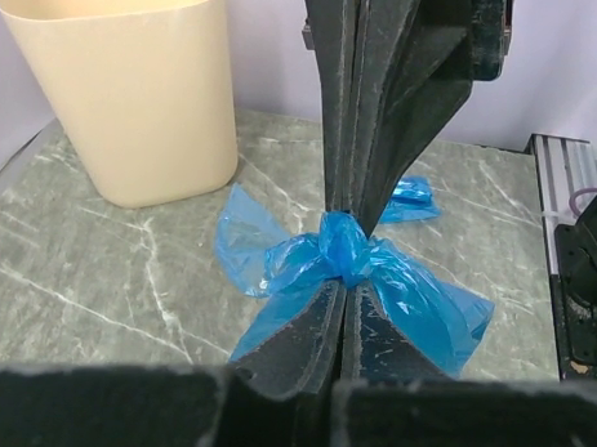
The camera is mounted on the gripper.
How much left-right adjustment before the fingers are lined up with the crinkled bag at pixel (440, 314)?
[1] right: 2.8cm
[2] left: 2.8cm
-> [1]
